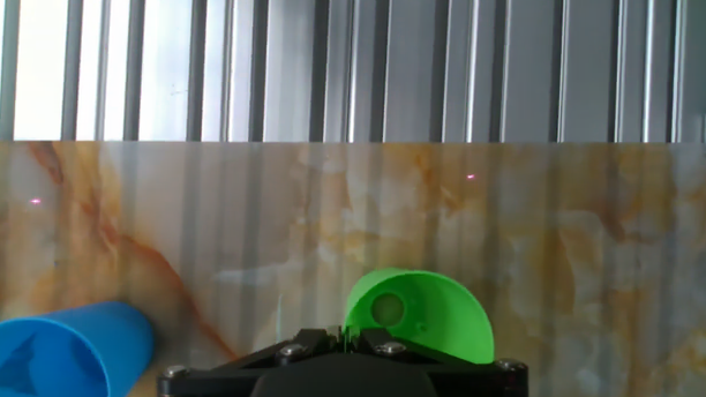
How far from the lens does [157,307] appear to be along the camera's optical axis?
0.338m

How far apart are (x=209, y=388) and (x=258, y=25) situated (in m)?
0.275

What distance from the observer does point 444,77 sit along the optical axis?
346mm

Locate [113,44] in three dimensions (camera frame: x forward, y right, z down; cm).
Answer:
(33.8, -15.5, -10.0)

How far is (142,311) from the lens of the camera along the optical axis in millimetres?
337

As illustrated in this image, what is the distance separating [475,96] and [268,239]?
167mm

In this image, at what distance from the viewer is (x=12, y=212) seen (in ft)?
1.096

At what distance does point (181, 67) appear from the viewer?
1.114 ft

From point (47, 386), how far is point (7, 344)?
0.045 metres

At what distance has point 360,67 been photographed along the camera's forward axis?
34.4cm

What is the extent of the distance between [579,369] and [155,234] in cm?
29.2

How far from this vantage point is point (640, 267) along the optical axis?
0.350m

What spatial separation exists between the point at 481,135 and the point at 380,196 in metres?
0.079

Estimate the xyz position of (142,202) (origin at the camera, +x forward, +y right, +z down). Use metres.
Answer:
(0.337, -0.136, 0.003)

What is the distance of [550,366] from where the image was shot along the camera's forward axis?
34.8 centimetres

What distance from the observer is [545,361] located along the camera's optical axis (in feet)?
1.141

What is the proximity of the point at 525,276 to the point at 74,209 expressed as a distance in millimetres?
296

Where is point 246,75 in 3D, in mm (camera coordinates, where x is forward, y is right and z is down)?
(341, -70, -81)
